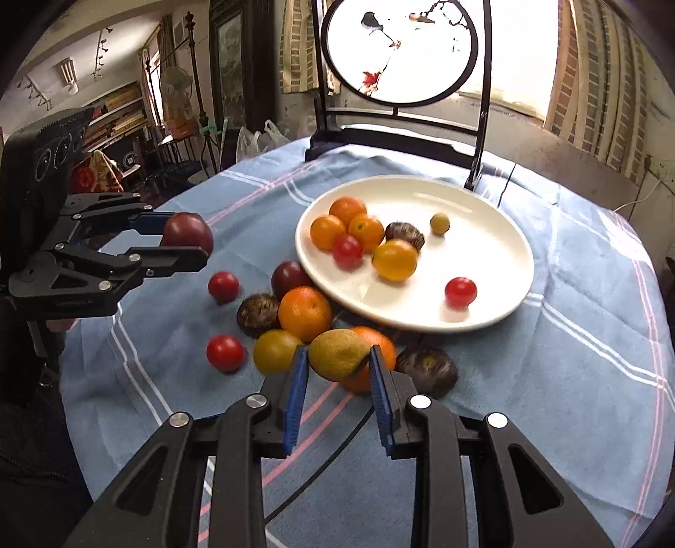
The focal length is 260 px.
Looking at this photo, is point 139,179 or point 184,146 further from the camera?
point 139,179

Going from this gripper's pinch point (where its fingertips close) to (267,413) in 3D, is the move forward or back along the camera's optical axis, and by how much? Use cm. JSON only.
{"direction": "back", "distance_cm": 5.6}

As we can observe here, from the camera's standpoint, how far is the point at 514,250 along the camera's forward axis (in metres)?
0.242

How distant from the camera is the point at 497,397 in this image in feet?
0.516

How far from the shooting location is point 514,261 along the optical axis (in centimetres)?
23.4

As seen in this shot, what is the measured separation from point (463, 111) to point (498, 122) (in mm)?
159

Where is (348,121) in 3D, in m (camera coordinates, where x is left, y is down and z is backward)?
(-0.051, -0.900, -1.204)

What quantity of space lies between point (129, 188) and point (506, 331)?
13.579ft

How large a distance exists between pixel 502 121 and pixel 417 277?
3.330 feet

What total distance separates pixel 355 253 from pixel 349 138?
0.390 meters

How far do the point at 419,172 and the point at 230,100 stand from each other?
5.391 ft

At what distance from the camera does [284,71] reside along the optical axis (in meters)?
0.899

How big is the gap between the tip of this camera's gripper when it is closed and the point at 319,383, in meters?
0.065

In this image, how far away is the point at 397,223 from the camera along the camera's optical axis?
0.867 feet

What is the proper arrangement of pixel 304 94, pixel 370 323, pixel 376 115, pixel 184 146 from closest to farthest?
pixel 370 323
pixel 376 115
pixel 304 94
pixel 184 146

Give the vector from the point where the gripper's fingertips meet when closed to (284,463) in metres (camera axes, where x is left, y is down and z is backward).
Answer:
(0.037, 0.078, -0.009)

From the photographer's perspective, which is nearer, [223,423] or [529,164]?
[223,423]

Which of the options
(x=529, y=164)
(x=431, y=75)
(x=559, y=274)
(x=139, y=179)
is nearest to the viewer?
(x=559, y=274)

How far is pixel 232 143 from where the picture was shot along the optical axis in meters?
1.487

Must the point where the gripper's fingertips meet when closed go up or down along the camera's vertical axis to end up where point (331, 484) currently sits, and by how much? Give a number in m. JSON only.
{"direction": "down", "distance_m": 0.088}

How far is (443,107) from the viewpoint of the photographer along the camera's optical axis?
2.834 ft

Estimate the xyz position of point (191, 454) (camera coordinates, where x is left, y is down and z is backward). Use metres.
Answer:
(0.042, 0.048, -0.054)

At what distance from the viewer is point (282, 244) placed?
0.299m

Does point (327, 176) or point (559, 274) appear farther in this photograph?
point (327, 176)

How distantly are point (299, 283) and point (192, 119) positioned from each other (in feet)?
8.391

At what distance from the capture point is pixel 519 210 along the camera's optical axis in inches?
13.70

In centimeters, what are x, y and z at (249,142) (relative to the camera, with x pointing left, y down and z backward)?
(46.3, -74.5, -113.0)
